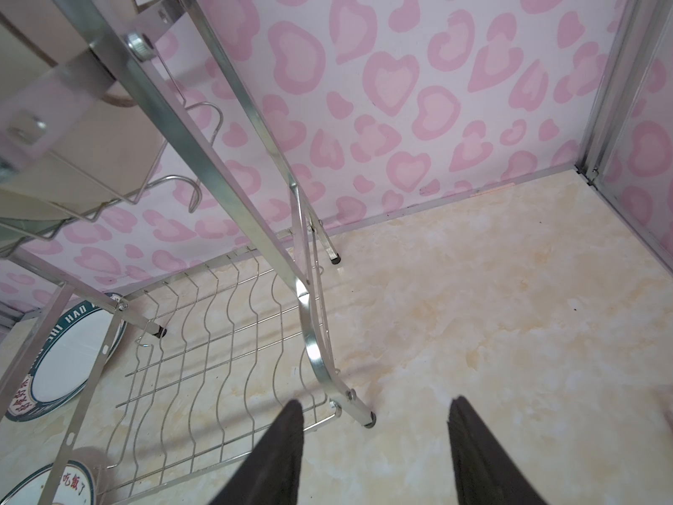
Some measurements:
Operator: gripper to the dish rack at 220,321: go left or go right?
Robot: left
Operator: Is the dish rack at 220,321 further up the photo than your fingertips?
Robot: yes
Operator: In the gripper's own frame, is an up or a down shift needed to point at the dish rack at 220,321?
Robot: down
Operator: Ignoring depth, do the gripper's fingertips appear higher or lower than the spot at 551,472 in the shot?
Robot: higher
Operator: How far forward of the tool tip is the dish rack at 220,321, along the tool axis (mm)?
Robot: 298
